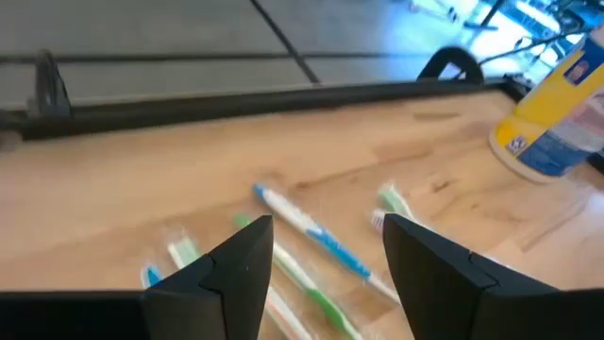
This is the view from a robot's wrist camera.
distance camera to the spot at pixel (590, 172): 49 centimeters
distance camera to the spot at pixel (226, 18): 220 centimeters
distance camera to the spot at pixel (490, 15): 390 centimeters
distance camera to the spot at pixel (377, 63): 246 centimeters
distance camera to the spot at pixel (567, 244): 36 centimeters
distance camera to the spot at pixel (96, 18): 177 centimeters
